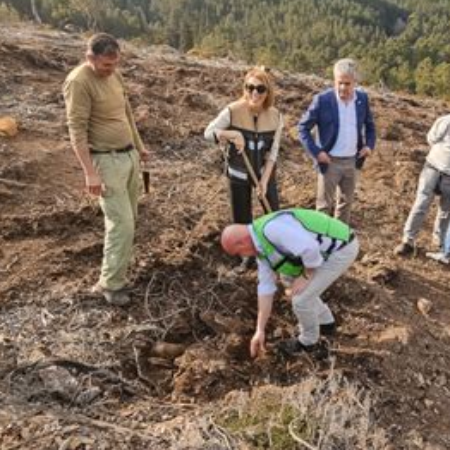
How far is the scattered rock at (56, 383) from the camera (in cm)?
281.4
